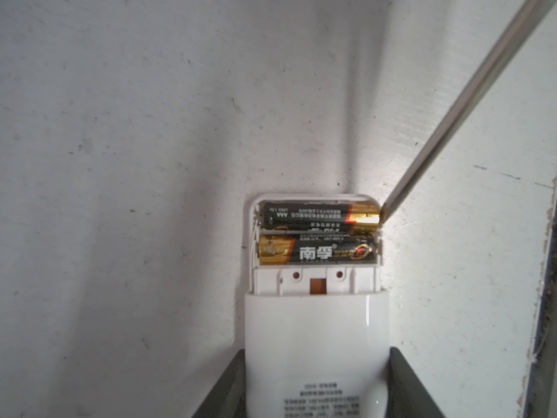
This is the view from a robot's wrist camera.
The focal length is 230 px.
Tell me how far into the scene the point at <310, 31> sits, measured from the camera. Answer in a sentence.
From the viewpoint of this photo, the point at <310, 31> is 106 millimetres away.
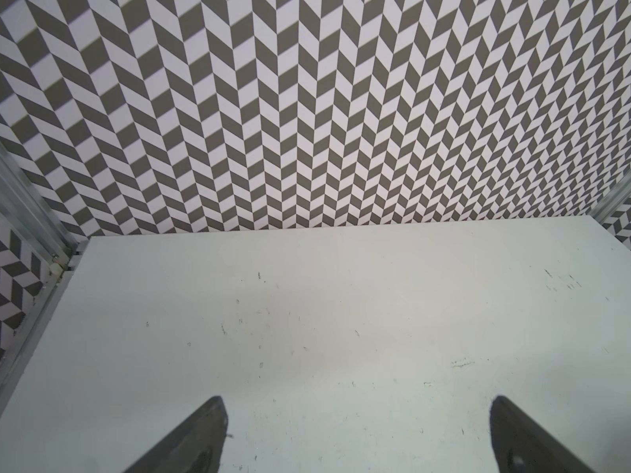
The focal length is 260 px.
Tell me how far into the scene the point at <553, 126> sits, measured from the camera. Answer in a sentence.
From the viewpoint of this photo, the point at <553, 126> is 472 millimetres away.
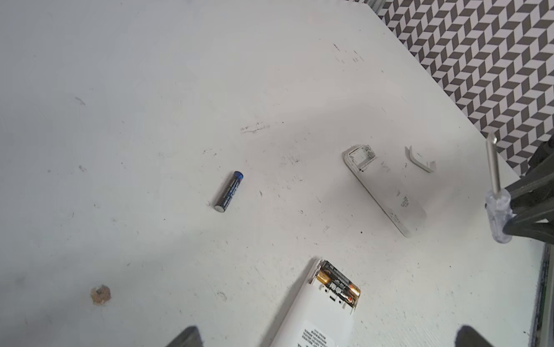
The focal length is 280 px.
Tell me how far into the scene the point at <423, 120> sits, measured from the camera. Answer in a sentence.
From the viewpoint of this photo, the point at <423, 120> is 536 millimetres away.
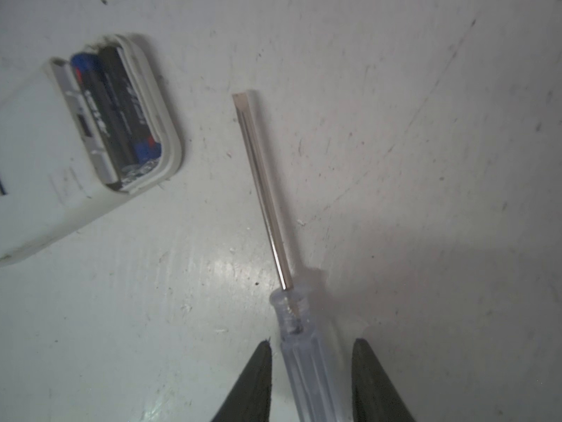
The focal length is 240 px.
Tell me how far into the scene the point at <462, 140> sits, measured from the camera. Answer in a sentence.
From the viewpoint of this photo, the point at <462, 140> is 74 millimetres away.
